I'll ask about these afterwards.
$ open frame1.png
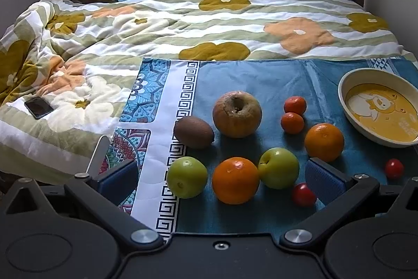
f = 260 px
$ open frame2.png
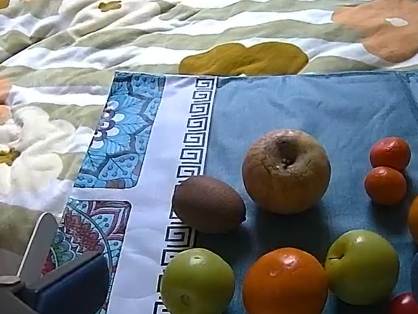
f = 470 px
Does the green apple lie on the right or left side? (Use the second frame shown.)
right
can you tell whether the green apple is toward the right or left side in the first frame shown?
right
